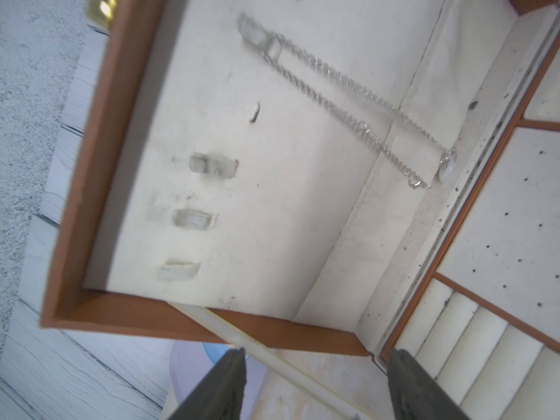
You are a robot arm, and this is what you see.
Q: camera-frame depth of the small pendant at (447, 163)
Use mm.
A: Roughly 134 millimetres from the viewpoint.
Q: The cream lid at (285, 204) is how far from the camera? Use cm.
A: Close to 12.5 centimetres.
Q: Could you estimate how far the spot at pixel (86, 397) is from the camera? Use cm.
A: Approximately 42.0 centimetres.
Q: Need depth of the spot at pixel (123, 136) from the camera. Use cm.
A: I'd estimate 9.1 centimetres.
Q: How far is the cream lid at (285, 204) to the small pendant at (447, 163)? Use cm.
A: Somewhere around 10.3 centimetres.
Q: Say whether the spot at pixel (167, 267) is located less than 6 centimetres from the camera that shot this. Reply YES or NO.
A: NO
